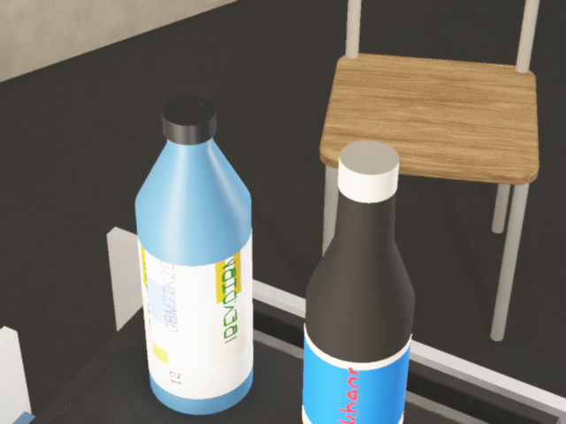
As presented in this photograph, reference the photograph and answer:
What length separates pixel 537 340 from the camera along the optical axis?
2.655m

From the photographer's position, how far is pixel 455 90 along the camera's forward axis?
2.604m

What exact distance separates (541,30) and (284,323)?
304.6cm

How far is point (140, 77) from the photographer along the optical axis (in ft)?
11.480

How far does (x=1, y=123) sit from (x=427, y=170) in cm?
141.3

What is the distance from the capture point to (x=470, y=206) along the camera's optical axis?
3032 mm

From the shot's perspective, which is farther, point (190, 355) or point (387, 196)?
point (190, 355)

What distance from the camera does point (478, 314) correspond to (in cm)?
272.1

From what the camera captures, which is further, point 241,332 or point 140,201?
point 241,332

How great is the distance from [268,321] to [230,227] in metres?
0.197

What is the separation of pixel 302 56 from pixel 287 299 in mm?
2105

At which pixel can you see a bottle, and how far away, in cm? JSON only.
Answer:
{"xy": [359, 301], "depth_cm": 63.2}

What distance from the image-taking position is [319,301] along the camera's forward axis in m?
0.645

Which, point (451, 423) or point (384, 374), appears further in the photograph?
point (451, 423)

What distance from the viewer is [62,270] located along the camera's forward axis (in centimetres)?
282.6

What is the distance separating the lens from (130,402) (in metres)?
0.783

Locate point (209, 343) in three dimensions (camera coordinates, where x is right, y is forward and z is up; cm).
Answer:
(-4.5, 73.6, -8.0)

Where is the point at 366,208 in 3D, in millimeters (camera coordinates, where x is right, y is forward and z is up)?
(42, 606, 2)
